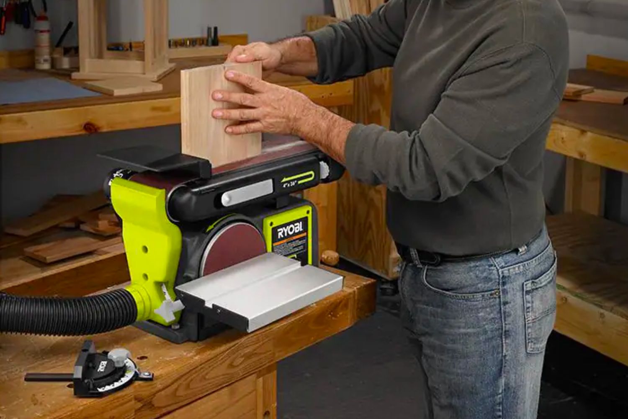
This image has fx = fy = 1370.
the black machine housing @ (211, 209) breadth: 0.46 m.
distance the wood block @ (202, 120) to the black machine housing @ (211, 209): 0.19 m.
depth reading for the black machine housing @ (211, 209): 2.42 m.
